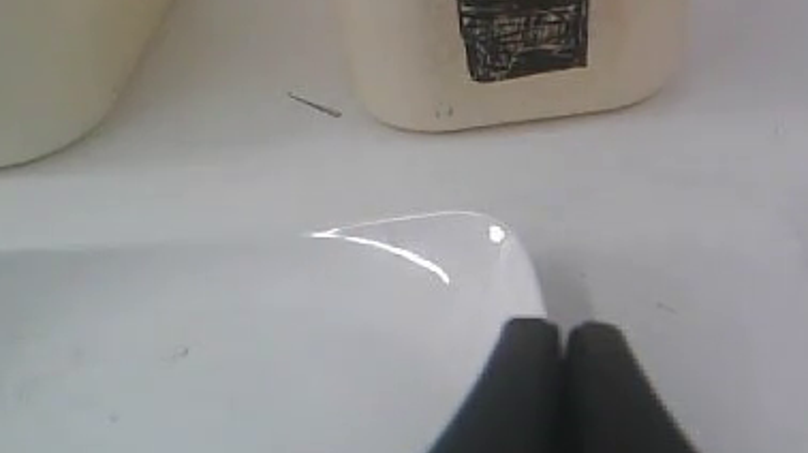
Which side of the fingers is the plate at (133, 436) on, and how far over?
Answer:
Left 0.131 m.
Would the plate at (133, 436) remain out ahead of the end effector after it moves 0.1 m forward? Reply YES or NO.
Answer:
YES.
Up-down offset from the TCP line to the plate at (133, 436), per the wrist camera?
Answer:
Down 0.140 m.
